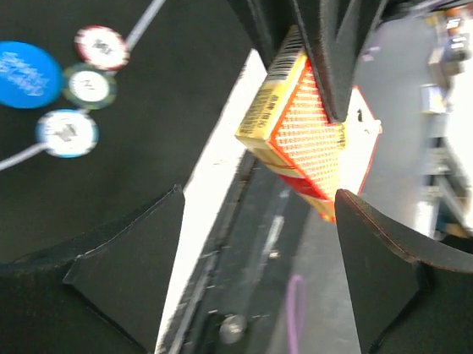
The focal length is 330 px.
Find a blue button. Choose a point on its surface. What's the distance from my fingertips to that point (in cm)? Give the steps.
Where the fingertips would meet: pixel (258, 197), depth: about 14.9 cm
Blue button: pixel (30, 74), depth: about 25.2 cm
Forward = object depth - fingertip depth = 25.2 - 14.9 = 10.3 cm
Right of the fingertips: about -18.0 cm
Down from the fingertips: about -8.1 cm
Distance = sqrt(forward^2 + right^2 + down^2) = sqrt(10.3^2 + (-18.0)^2 + (-8.1)^2) = 22.3 cm
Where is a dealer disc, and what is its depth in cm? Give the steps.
Position in the image: (66, 132)
Edges: (67, 109), (67, 157)
Size in the image = 157 - 109 = 48 px
Real size: about 4.0 cm
Depth = focal length * real size / size in the image = 330 * 4.0 / 48 = 27.5 cm
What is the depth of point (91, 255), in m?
0.077
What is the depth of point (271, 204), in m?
0.439
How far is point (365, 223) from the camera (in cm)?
10.3
